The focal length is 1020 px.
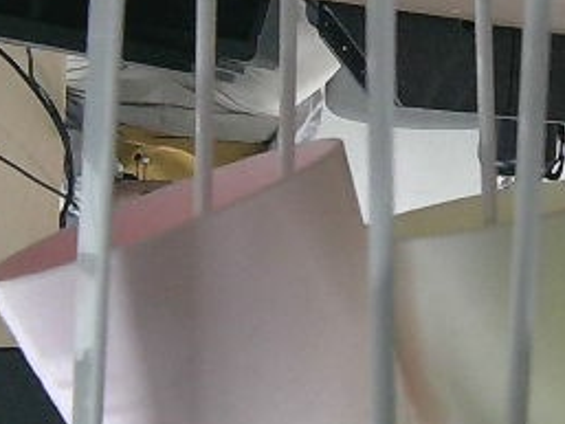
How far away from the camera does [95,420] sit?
17.3cm

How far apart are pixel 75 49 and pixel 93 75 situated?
0.342 metres

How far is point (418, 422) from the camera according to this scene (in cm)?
23.3

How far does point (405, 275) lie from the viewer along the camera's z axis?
22.3cm

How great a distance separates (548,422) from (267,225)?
0.077 meters

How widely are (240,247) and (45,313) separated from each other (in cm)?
3.8

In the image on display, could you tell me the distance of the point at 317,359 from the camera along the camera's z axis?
199 mm

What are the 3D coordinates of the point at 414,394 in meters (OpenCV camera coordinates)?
(0.030, 0.042, 0.231)

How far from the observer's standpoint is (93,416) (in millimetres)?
173

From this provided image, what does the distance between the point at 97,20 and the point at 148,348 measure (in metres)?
0.059

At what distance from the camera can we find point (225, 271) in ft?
0.630

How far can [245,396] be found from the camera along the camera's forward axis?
19.5cm

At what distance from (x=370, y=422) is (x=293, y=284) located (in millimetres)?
33

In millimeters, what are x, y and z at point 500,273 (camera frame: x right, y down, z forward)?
(46, 13, 213)

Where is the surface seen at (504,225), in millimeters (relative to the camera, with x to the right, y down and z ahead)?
(47, 3, 214)

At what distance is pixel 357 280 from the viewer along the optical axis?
20.6cm

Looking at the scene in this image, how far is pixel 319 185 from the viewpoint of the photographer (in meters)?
0.204
